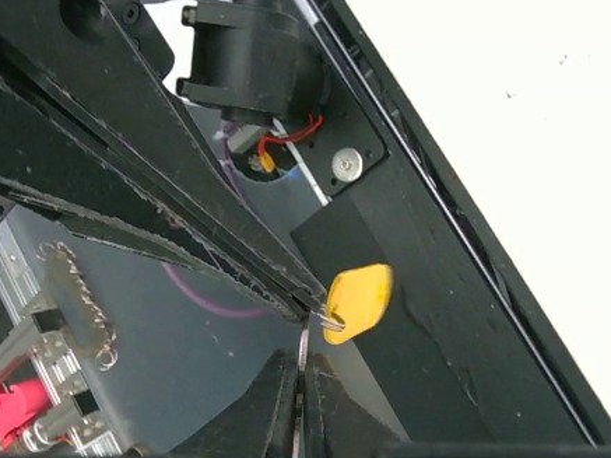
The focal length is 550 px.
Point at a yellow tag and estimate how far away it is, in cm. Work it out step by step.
Position in the image: (360, 290)
Endpoints: (356, 335), (360, 268)
Size in pixels = sqrt((360 - 356)^2 + (335 - 268)^2) = 67 px
Real size: about 2.0 cm
Distance = focal length * real size / size in pixels = 550 * 2.0 / 67 = 16.4 cm
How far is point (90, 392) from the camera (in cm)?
70.7
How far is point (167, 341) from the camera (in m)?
0.628
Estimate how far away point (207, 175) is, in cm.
11.6
